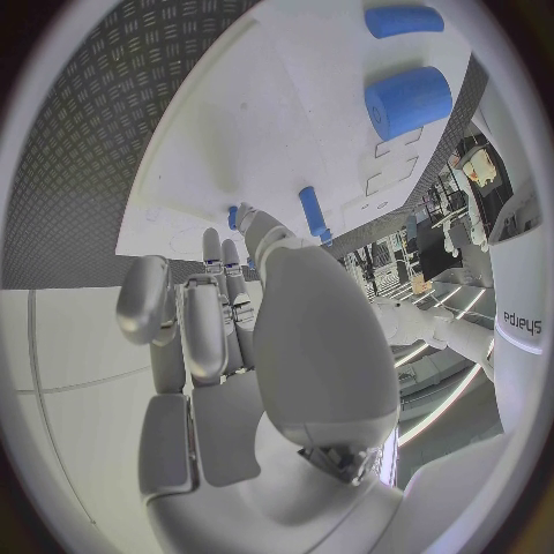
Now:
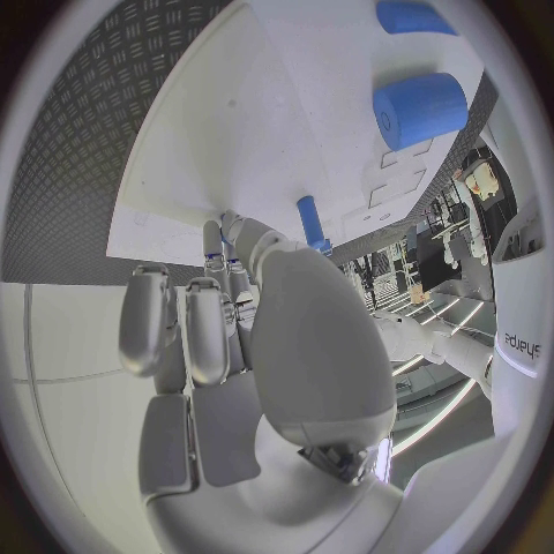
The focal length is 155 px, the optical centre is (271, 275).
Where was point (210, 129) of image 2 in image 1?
[224, 128]
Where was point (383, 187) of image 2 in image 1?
[378, 175]
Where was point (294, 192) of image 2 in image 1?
[297, 183]
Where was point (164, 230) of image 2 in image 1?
[174, 225]
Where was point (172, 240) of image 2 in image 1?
[181, 235]
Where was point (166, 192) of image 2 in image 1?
[181, 186]
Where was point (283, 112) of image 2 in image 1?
[286, 112]
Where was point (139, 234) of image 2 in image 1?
[149, 231]
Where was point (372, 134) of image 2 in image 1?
[365, 127]
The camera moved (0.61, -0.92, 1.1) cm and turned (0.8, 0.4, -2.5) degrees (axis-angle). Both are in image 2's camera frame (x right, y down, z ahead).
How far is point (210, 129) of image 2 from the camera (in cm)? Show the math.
In image 1: (224, 128)
Lens distortion: too large to triangulate
Estimated depth ≈ 6.4 cm
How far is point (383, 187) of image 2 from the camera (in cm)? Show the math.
In image 1: (378, 175)
Lens distortion: too large to triangulate
Estimated depth ≈ 12.4 cm
